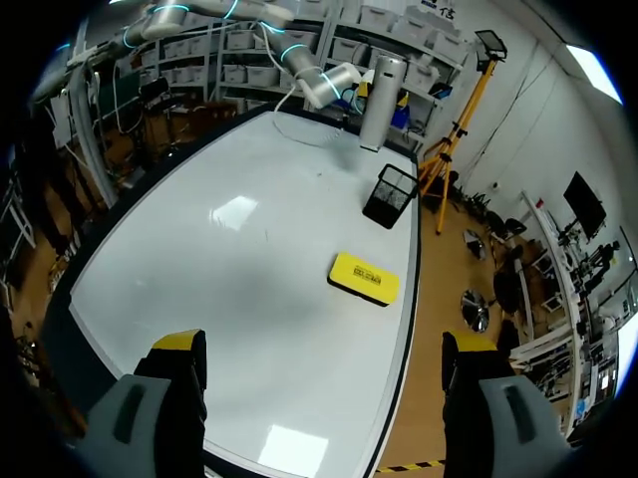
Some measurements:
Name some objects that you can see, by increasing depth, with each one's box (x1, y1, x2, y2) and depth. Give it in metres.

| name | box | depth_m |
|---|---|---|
| yellow whiteboard eraser | [328, 253, 400, 307] | 0.310 |
| white workbench | [70, 113, 419, 478] | 0.325 |
| black mesh pen holder | [363, 164, 418, 229] | 0.354 |
| gray storage bin | [246, 66, 280, 88] | 1.497 |
| gray storage bin | [280, 73, 295, 91] | 1.555 |
| orange tripod | [419, 31, 506, 235] | 1.577 |
| gray storage bin | [222, 97, 246, 115] | 1.837 |

